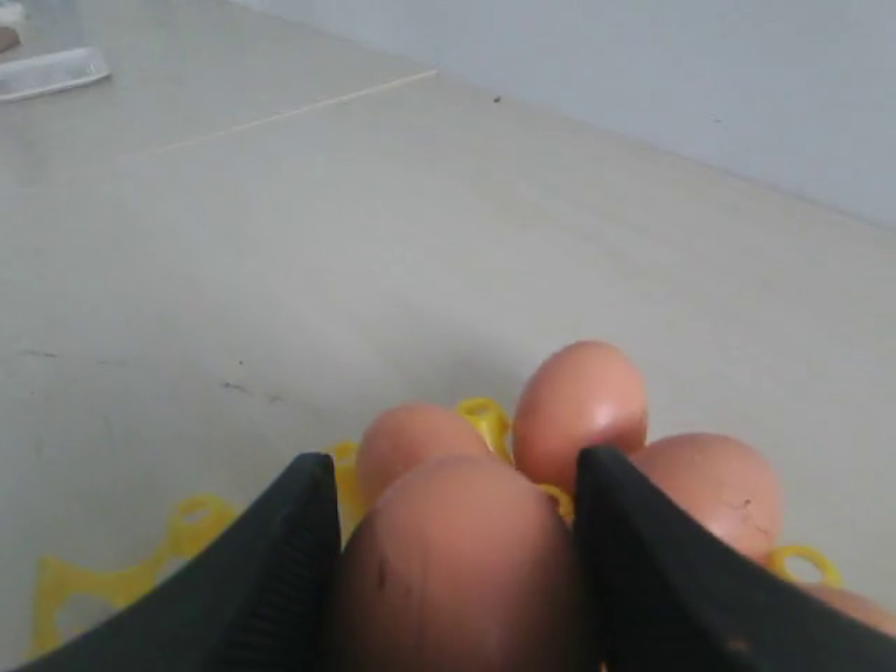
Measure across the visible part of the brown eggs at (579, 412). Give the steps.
Physical size ≈ 4.9 cm
Endpoints: (514, 454), (640, 374)
Apparent size = √((640 - 514)² + (454 - 374)²) = 149 px
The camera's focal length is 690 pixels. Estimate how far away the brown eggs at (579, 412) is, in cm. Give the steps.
Distance = focal length · physical size / apparent size = 690 · 4.9 / 149 = 22.7 cm
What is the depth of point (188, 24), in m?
1.032
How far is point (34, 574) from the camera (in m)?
0.255
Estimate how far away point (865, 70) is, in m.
0.371
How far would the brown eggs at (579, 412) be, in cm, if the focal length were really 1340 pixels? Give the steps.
Distance = focal length · physical size / apparent size = 1340 · 4.9 / 149 = 44.1 cm
